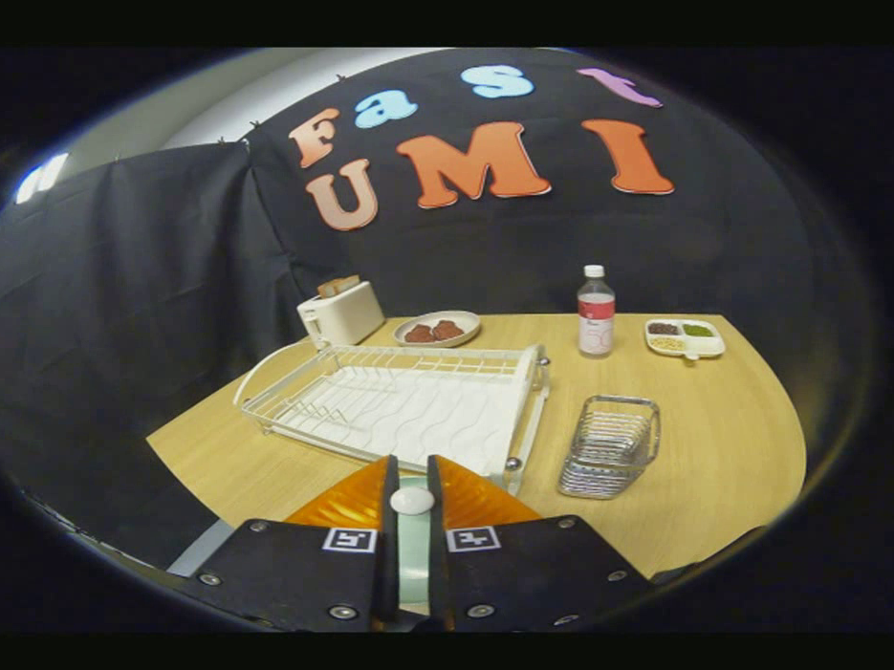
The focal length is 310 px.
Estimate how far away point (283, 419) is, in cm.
53.7
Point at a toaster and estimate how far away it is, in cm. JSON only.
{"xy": [341, 317], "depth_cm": 71.6}
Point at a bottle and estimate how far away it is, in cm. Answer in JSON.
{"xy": [597, 298], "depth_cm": 40.9}
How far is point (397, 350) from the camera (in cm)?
54.1
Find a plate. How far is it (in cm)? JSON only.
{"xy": [465, 319], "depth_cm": 72.3}
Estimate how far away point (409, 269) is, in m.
0.851
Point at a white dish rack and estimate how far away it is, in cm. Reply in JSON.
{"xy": [409, 403], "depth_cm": 47.6}
